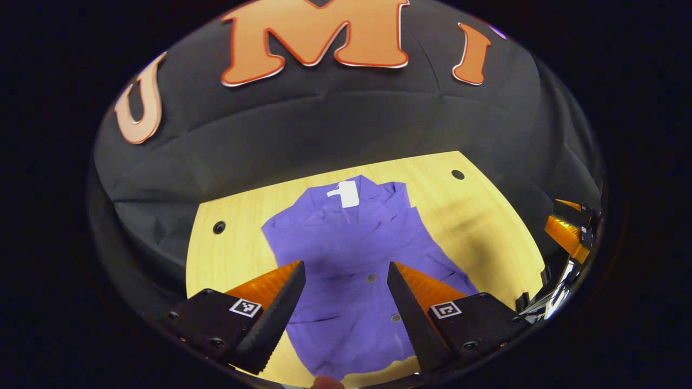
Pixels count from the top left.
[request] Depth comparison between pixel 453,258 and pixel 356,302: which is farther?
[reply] Pixel 453,258
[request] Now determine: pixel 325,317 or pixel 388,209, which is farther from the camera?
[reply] Pixel 388,209
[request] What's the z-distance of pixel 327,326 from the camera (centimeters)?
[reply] About 27.0 centimeters
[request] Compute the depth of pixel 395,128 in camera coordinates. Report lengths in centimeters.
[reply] About 44.8 centimeters
